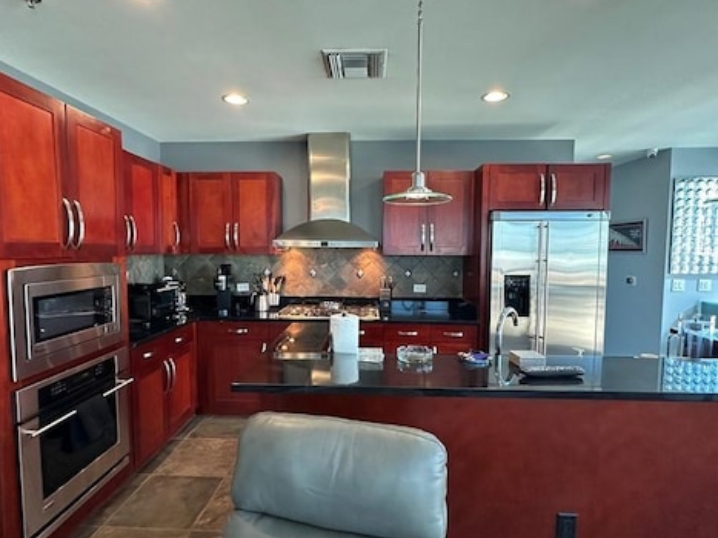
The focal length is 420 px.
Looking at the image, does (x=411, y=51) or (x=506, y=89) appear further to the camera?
(x=506, y=89)

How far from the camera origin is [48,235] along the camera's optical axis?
1986mm

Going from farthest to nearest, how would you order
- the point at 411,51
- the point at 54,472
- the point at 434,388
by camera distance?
the point at 411,51 → the point at 54,472 → the point at 434,388

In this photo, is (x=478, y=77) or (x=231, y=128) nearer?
(x=478, y=77)

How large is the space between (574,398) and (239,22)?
2.26 m

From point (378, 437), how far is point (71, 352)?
70.4 inches

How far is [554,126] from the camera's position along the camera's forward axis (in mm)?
3883

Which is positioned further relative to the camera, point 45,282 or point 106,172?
point 106,172

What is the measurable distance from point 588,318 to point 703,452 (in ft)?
7.18

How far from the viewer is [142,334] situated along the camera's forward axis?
2.99 metres

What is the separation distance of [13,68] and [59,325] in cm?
173

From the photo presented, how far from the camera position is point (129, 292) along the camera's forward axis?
3.39m

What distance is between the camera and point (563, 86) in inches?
116

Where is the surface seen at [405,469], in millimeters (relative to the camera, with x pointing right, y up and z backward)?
(117, -516, -1083)

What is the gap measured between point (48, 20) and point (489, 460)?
285cm

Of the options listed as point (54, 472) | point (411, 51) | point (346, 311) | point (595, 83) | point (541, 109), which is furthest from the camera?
point (346, 311)

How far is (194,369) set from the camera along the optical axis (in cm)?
384

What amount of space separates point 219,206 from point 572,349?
3515mm

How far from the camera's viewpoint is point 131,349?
278 centimetres

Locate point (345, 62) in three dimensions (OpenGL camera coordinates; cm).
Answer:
(-8, 121, -251)

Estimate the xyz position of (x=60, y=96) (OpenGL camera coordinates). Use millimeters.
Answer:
(-2158, 1248, -3043)

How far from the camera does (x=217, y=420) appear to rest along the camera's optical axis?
3842mm

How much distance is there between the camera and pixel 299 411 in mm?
1830
